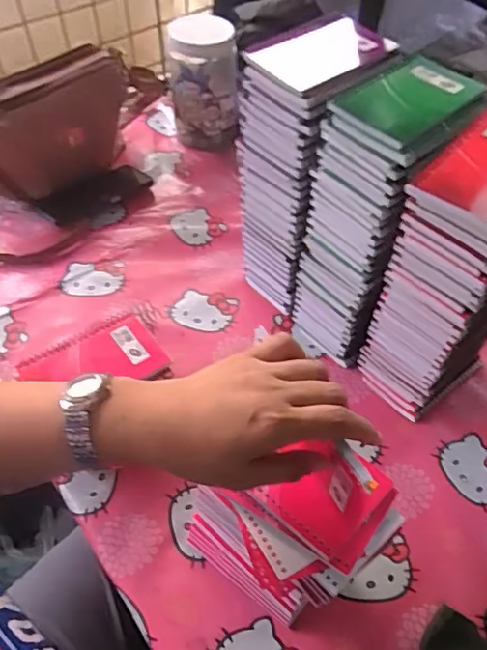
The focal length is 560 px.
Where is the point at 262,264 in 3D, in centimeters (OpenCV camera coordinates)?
(2.8, -6.6, 74.2)

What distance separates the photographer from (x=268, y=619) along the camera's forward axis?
1.588 ft

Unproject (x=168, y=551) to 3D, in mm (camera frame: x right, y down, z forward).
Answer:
(-73, 233, 529)

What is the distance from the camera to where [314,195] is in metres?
0.583

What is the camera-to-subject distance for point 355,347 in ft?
2.171

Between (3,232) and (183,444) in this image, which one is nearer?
(183,444)

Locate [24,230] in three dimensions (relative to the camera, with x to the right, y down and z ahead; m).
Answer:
(-0.307, -0.118, 0.846)

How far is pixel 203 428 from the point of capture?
31.7 centimetres

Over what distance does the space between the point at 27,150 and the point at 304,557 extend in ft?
2.215

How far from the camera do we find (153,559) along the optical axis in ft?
1.716

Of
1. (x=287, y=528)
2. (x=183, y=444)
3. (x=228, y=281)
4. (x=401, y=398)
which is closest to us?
(x=183, y=444)

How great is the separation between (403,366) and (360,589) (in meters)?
0.242

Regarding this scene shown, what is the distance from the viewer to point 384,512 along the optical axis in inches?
15.13

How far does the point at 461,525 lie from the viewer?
54.4 centimetres

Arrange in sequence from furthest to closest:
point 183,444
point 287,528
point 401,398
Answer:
1. point 401,398
2. point 287,528
3. point 183,444

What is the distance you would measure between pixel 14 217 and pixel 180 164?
274mm

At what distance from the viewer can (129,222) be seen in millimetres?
861

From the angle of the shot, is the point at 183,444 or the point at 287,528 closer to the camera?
the point at 183,444

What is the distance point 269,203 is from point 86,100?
0.360 metres

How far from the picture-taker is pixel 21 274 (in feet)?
2.610

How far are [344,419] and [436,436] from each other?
342mm

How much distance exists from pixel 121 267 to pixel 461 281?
0.469m
